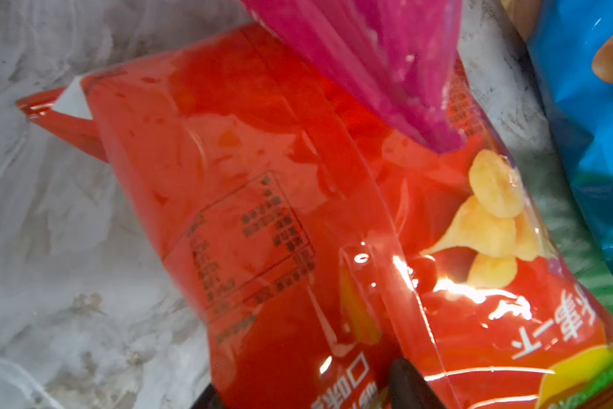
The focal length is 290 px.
Is the fingertip distance to the red chip bag @ (347, 248) shorter than 8 centimeters? (yes/no)
yes

